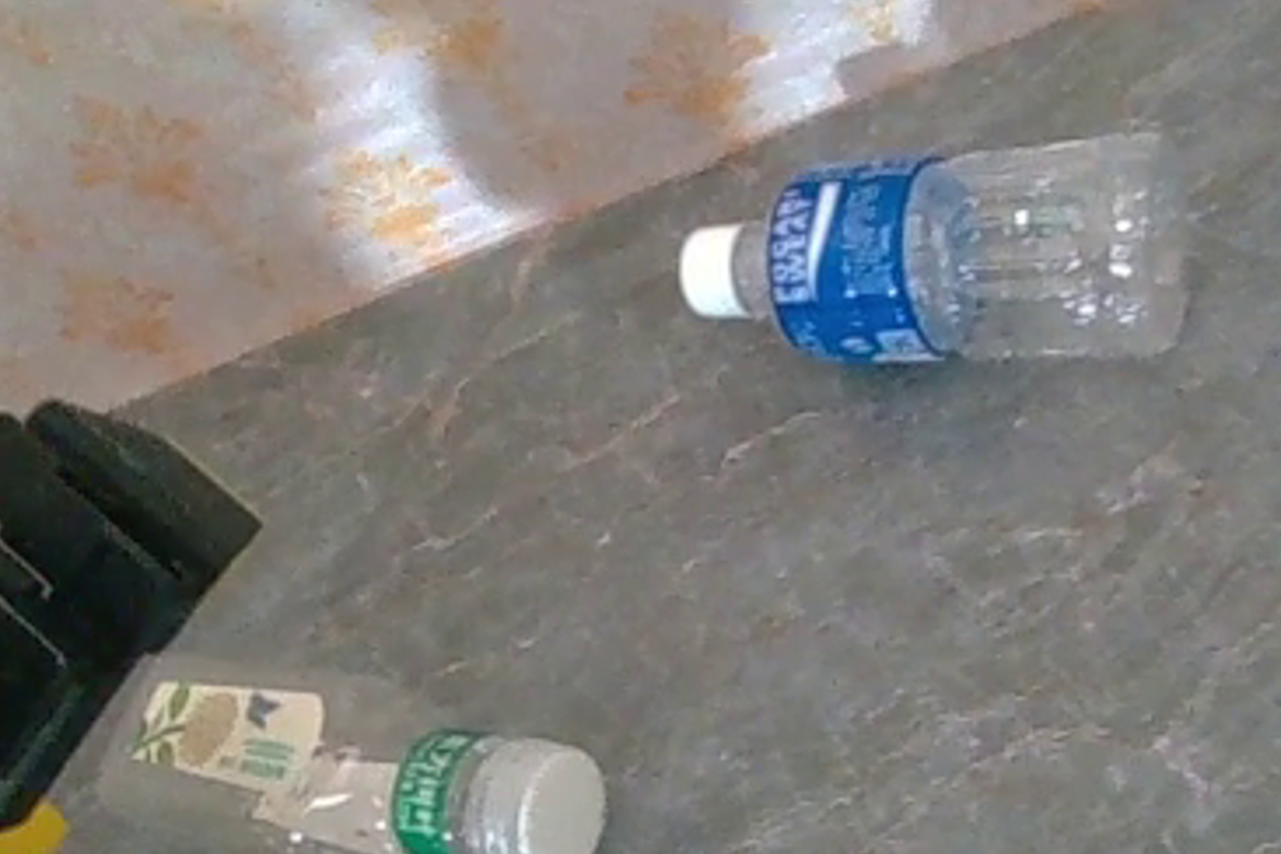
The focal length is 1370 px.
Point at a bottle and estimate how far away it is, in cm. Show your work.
Position in the image: (1037, 246)
Edge pixels: (927, 160), (936, 360)
Span in pixels = sqrt((936 - 927)^2 + (360 - 160)^2) = 200 px
Real span ≈ 5.9 cm
Distance = focal length * real span / span in pixels = 1370 * 5.9 / 200 = 40.4 cm
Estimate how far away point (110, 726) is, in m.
0.523
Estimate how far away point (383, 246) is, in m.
0.583
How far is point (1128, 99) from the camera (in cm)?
47.8
